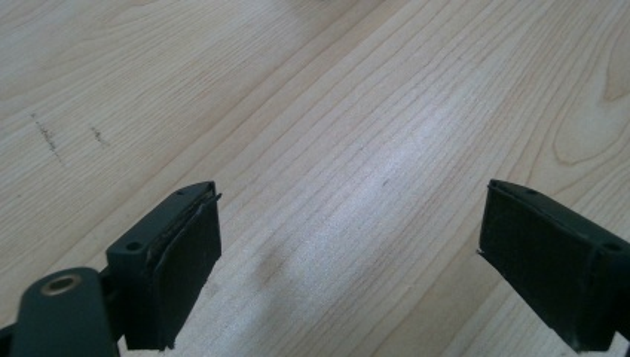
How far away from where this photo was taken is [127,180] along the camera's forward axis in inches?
6.12

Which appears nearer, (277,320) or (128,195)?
(277,320)

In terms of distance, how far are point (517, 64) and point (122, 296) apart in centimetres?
18.9

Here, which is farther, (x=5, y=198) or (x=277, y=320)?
(x=5, y=198)

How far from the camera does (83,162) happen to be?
16.1 centimetres

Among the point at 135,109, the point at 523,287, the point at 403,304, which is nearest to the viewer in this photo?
the point at 523,287

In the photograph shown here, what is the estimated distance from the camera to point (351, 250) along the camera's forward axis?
0.136 m

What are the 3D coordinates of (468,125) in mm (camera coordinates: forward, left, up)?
(152, -72, 25)

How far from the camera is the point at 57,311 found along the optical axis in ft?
0.176

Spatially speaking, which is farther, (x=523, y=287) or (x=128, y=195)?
(x=128, y=195)

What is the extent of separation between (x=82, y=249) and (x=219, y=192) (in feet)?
0.217

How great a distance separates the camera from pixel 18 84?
182mm

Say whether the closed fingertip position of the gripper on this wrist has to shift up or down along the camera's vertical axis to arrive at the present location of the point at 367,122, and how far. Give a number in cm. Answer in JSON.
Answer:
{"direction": "up", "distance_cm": 3.5}

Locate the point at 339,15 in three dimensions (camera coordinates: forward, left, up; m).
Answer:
(0.182, -0.014, 0.092)

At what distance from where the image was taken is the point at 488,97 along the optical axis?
15.6 cm

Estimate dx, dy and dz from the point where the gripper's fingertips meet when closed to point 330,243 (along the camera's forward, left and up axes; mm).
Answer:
(24, 3, -20)

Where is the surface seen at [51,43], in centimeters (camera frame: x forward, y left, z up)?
(19.1, 15.8, 8.0)

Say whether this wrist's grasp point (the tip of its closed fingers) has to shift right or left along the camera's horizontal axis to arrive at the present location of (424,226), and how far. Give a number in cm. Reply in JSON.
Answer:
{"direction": "right", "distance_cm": 3.7}

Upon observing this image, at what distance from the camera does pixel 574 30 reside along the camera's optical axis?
0.166 metres

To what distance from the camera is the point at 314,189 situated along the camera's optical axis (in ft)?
0.482

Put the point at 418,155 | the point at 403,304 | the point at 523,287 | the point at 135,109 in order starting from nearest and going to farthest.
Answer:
the point at 523,287 < the point at 403,304 < the point at 418,155 < the point at 135,109

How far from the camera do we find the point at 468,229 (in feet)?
0.442

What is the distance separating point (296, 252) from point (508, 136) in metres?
0.110

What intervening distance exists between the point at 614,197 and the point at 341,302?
0.123 meters

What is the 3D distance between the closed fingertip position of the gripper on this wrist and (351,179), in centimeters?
3.5

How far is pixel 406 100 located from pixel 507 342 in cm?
11.1

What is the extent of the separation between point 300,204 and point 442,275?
0.066 m
